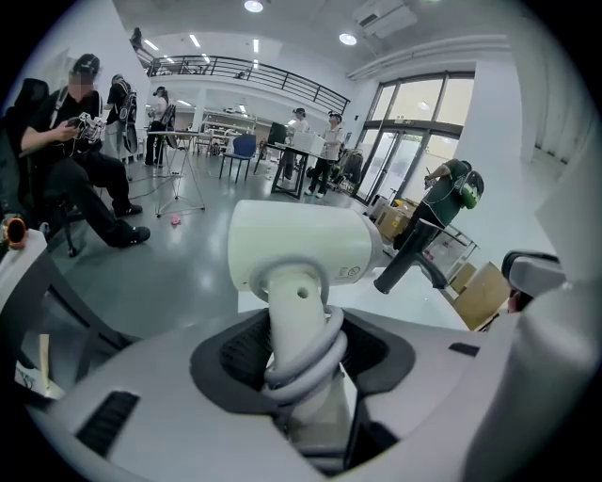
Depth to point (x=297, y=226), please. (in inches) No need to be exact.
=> approximately 4 in
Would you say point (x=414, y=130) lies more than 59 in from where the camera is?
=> yes
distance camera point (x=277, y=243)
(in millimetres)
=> approximately 89 mm
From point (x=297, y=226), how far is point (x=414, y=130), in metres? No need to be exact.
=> approximately 4.45 m
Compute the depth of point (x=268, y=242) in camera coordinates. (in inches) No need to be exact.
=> approximately 3 in
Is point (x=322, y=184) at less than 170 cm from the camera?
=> no
